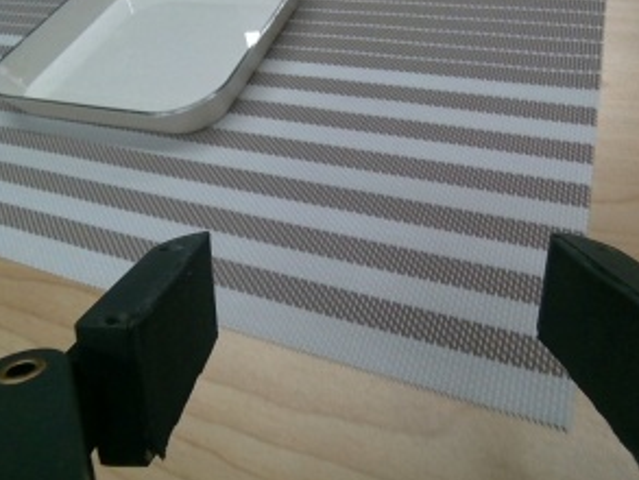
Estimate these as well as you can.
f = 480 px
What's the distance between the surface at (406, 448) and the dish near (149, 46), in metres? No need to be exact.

Close to 0.27 m.

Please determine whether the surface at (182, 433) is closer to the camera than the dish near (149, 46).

Yep.

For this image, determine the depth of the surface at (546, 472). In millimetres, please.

It's roughly 128 mm from the lens.

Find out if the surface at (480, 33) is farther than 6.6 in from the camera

Yep.

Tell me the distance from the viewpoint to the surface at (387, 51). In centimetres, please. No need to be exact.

Roughly 25 cm from the viewpoint.

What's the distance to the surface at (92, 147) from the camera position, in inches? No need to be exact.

I'd estimate 10 in.

